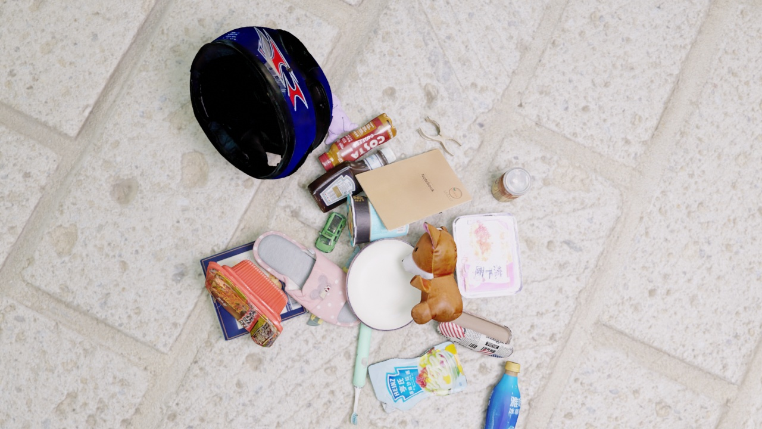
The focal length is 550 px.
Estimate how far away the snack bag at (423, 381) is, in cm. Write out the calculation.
Endpoints: (374, 392), (460, 363)
Physical span ~ 19.0 cm
Span in the image = sqrt((460 - 374)**2 + (392 - 363)**2) = 91 px
Depth = focal length * physical span / span in the image = 550 * 19.0 / 91 = 114.8 cm
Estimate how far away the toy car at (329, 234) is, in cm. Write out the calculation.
Endpoints: (340, 213), (321, 251)
Physical span ~ 9.1 cm
Span in the image = sqrt((340 - 321)**2 + (251 - 213)**2) = 42 px
Depth = focal length * physical span / span in the image = 550 * 9.1 / 42 = 119.2 cm
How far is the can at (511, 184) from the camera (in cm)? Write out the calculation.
Endpoints: (494, 198), (528, 172)
Physical span ~ 8.9 cm
Span in the image = sqrt((528 - 494)**2 + (198 - 172)**2) = 43 px
Depth = focal length * physical span / span in the image = 550 * 8.9 / 43 = 113.8 cm
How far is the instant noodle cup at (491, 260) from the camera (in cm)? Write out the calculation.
Endpoints: (487, 213), (487, 297)
Physical span ~ 17.7 cm
Span in the image = 297 - 213 = 84 px
Depth = focal length * physical span / span in the image = 550 * 17.7 / 84 = 115.9 cm
